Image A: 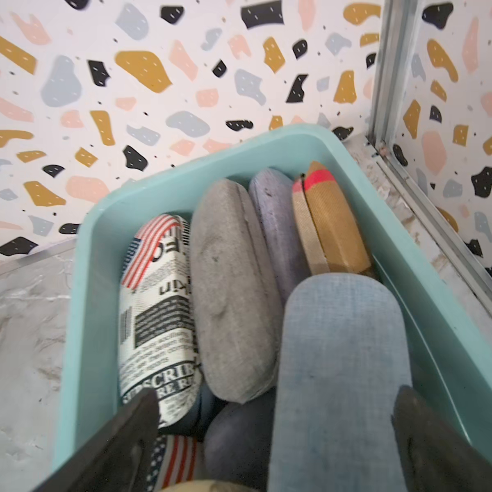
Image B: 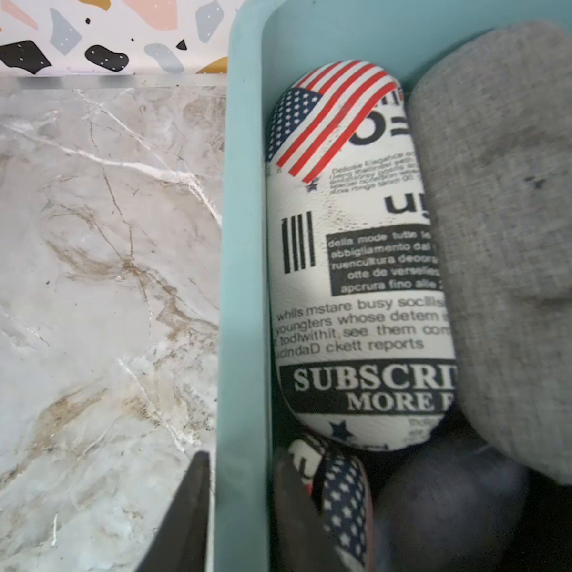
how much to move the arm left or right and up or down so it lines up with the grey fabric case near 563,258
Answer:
95 mm right / 52 mm up
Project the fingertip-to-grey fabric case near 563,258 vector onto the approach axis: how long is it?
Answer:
27 mm
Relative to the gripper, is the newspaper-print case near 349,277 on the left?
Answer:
no
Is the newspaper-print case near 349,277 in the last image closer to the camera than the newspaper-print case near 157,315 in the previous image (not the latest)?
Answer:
yes
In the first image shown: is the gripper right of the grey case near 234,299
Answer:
yes
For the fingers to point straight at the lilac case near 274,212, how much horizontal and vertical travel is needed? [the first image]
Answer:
4 mm left / 13 mm up
